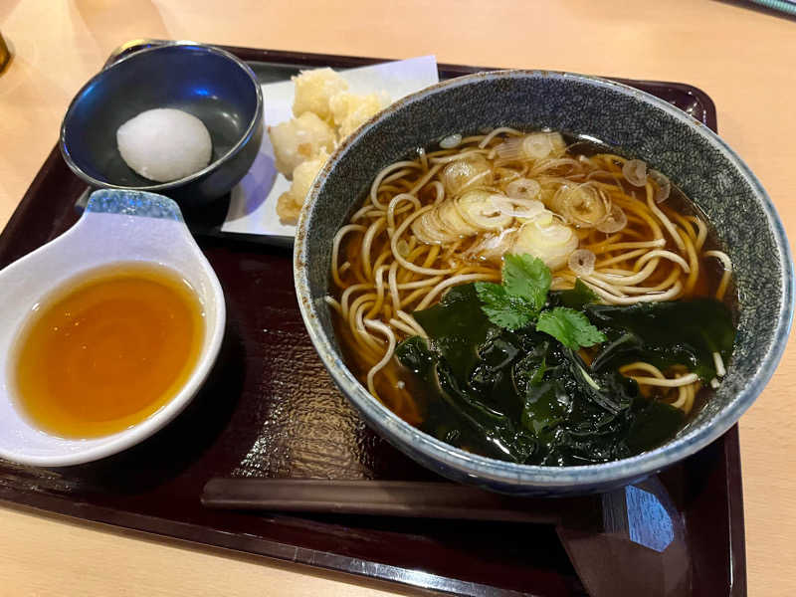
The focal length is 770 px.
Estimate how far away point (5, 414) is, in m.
0.302
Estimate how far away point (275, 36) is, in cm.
46.8
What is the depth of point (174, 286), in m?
0.340
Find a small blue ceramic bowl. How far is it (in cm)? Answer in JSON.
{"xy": [166, 88], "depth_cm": 40.7}
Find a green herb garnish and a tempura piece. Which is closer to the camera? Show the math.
Green herb garnish: pixel (532, 300), depth ≈ 28.7 cm
Tempura piece: pixel (299, 188), depth ≈ 35.7 cm
Compare the depths: 28.7 < 35.7
Closer to the camera: green herb garnish
